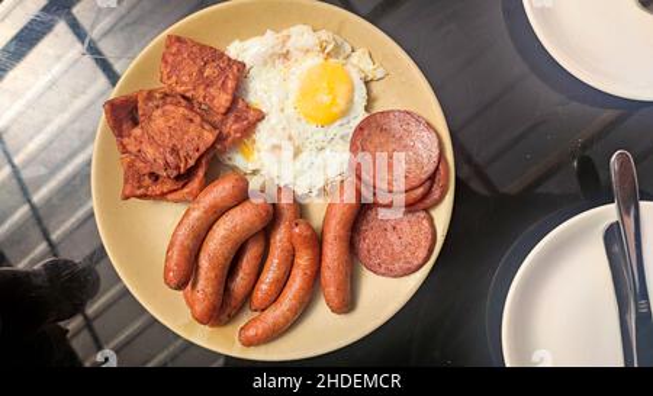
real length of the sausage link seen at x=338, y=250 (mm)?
91
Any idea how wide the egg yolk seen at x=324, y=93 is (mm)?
39
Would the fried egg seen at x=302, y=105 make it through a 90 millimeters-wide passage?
no
